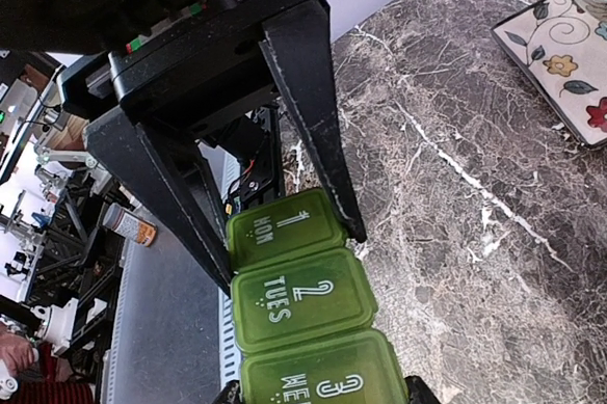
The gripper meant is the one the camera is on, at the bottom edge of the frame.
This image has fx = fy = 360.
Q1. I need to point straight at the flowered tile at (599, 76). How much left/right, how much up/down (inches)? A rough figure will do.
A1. 10 right / 4 up

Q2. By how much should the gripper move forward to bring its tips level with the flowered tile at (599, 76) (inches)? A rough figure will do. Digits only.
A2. 8

